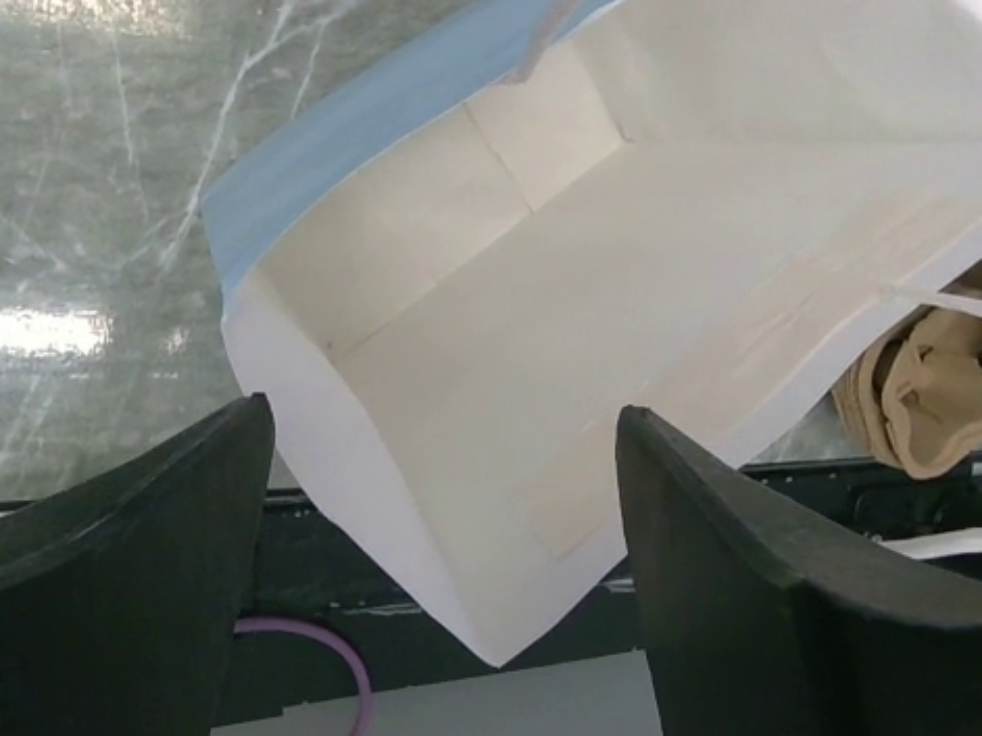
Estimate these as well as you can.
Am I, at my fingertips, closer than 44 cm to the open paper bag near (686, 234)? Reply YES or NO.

YES

